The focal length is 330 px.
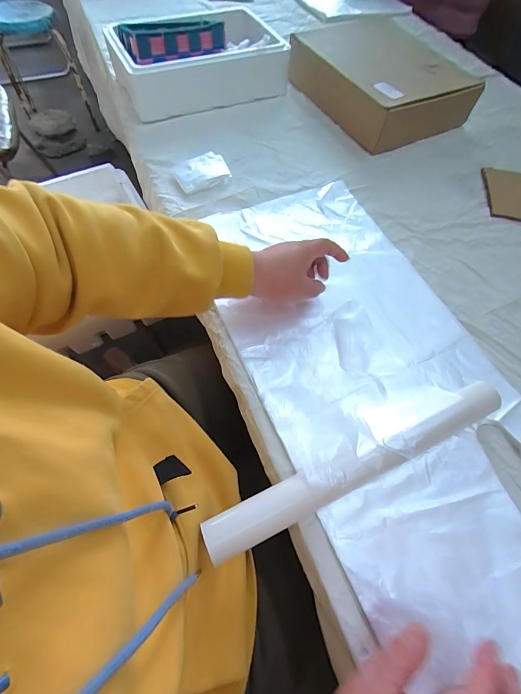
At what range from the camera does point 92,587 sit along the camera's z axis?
18.0 cm

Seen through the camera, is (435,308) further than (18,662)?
Yes

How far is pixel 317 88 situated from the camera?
62.9 cm

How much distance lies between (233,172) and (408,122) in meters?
0.33

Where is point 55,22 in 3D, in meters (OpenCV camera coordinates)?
(-0.769, -1.221, 1.224)

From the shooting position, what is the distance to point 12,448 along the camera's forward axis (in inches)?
6.65

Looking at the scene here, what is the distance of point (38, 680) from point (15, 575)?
0.146ft

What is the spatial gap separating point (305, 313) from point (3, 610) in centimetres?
38.9

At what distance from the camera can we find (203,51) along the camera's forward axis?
625 millimetres

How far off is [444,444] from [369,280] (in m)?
0.24

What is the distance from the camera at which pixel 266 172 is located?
1.922 ft

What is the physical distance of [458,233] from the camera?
21.06 inches

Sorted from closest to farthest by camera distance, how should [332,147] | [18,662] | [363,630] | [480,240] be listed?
[18,662]
[363,630]
[480,240]
[332,147]

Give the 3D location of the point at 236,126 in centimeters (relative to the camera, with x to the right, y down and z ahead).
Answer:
(-4.8, -43.6, 64.3)

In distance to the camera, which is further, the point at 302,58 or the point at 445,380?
the point at 302,58

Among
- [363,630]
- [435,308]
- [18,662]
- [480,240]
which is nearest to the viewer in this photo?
[18,662]

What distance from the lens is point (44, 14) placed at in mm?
1216

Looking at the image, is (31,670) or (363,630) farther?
(363,630)

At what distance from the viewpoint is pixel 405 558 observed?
0.33 metres

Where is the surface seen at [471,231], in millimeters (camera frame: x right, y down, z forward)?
(349, -191, 539)

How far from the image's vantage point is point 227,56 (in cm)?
61.9

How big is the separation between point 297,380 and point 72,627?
0.971 ft

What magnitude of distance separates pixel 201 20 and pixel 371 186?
0.49m
